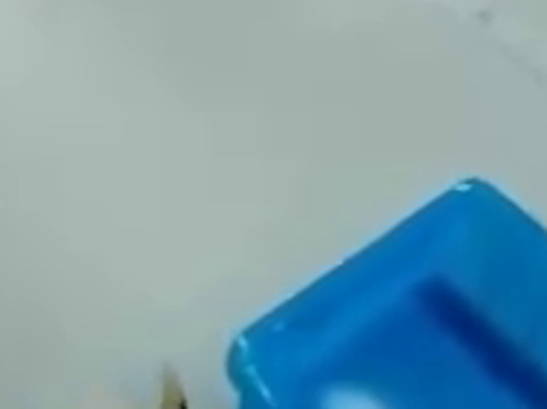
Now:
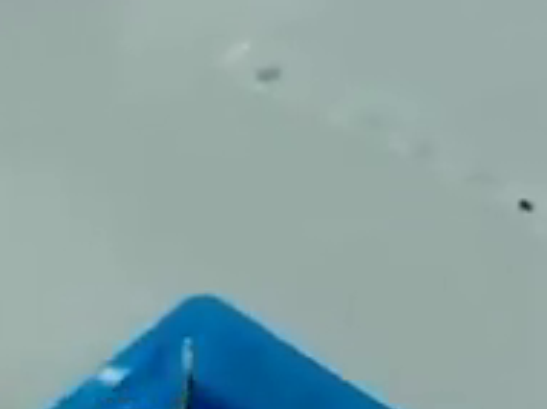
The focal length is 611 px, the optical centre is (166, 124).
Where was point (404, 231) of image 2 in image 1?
out of view
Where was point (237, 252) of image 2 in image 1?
[461, 168]
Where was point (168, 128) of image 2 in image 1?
[390, 47]
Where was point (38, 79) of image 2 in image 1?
out of view
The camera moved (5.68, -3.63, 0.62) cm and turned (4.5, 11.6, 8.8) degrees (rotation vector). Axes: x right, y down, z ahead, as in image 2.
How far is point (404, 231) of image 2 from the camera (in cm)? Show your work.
In image 1: out of view, so can't triangulate
Estimated depth ≈ 30.5 cm
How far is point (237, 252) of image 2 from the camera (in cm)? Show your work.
In image 1: (461, 168)
Lens distortion: too large to triangulate
Estimated depth ≈ 29.5 cm
